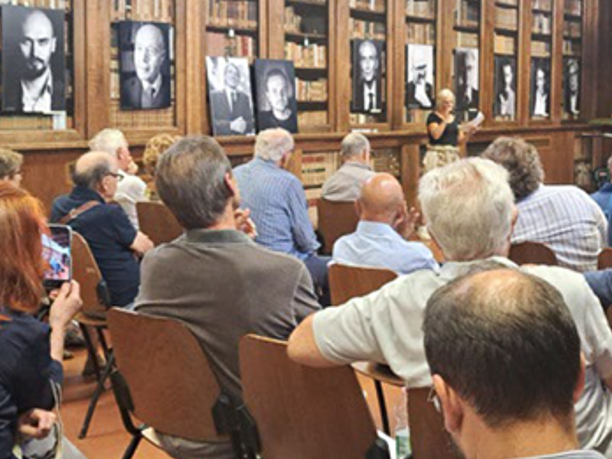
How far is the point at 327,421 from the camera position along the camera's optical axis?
2466 mm

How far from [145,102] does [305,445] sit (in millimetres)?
6047

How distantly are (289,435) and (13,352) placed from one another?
722 mm

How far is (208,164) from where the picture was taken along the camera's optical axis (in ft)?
9.81

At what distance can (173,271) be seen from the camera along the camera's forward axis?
3011mm

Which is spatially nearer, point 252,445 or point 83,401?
point 252,445

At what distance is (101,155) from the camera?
5.26 meters

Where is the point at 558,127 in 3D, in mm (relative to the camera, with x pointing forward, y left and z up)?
(13289, -3445, 1398)

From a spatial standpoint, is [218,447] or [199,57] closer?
[218,447]

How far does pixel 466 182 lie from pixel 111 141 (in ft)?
14.7

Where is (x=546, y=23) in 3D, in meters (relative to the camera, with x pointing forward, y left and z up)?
(13.21, -3.26, 2.81)

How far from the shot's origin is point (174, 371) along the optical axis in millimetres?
2883

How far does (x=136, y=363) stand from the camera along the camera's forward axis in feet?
9.73

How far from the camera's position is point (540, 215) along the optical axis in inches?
168

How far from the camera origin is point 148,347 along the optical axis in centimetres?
289

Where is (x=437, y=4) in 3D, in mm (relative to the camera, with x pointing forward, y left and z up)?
(11246, -1494, 2577)

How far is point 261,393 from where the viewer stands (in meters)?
2.63

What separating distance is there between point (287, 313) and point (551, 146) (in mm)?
10915

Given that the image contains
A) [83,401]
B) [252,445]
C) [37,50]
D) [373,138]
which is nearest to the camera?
[252,445]

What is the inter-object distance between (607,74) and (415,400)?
12777 mm

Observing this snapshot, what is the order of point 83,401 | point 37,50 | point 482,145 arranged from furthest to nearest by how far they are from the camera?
1. point 482,145
2. point 37,50
3. point 83,401

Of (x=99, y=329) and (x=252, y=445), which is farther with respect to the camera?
(x=99, y=329)

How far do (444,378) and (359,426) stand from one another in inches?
47.1
